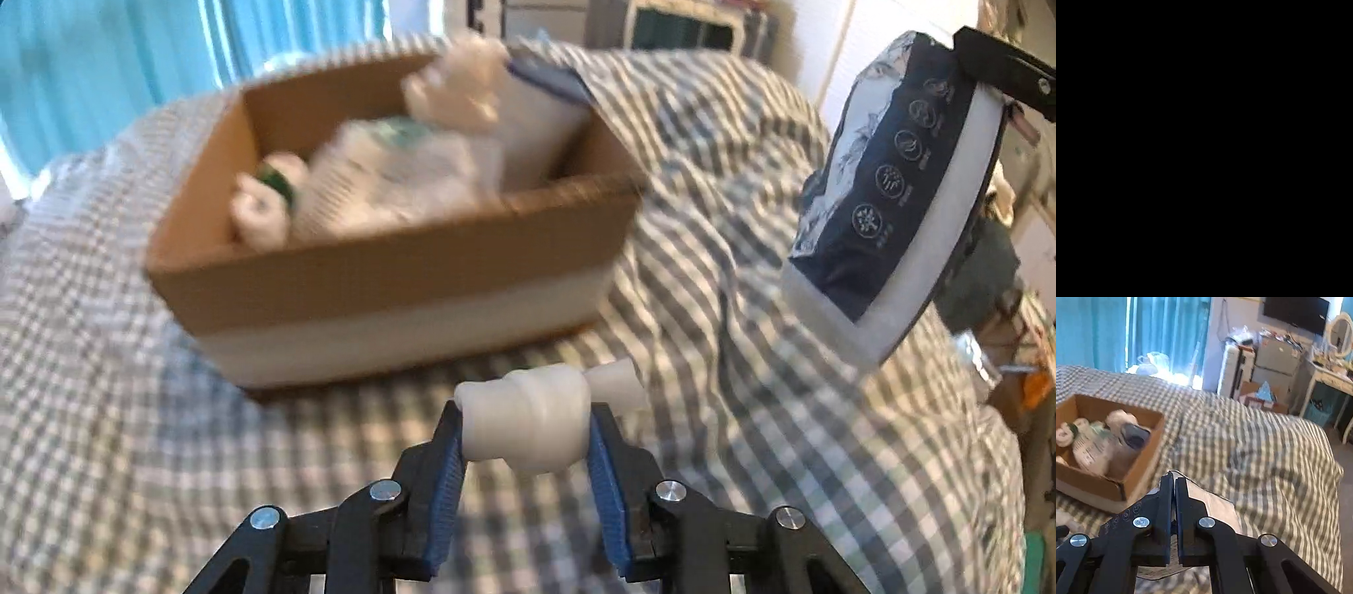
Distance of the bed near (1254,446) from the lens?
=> 16.2in.
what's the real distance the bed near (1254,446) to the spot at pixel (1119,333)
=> 83.0in.
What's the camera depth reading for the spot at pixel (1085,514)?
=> 11.3in.
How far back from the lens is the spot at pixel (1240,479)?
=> 15.1in.
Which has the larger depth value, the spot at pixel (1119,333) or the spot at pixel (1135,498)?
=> The spot at pixel (1119,333).
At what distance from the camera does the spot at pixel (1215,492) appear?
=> 14.3in.
